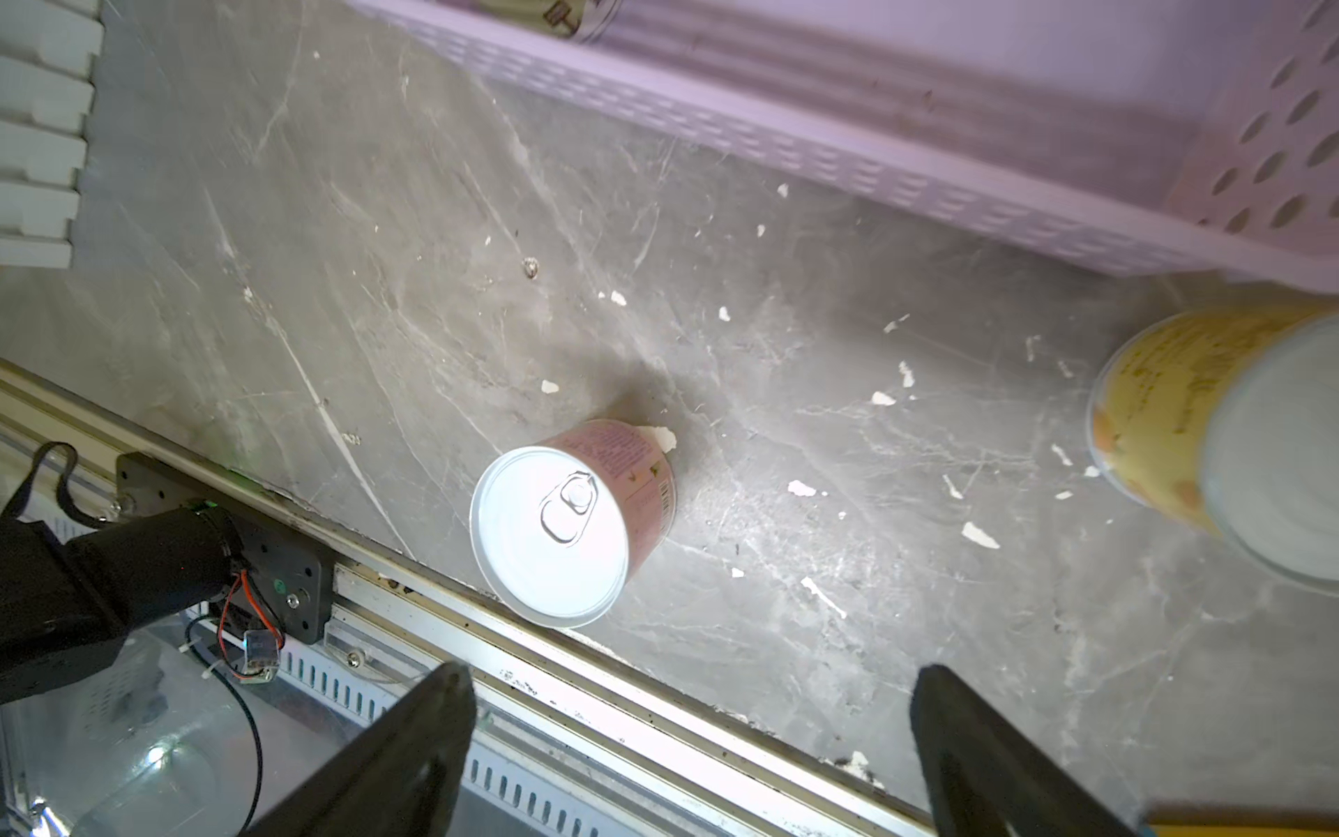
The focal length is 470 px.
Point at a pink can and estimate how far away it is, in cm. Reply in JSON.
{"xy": [556, 529], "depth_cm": 20.1}
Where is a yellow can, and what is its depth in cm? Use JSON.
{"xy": [1187, 448], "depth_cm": 13.9}
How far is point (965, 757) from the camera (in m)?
0.078
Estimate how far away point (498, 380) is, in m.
0.267
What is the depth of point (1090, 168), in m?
0.177
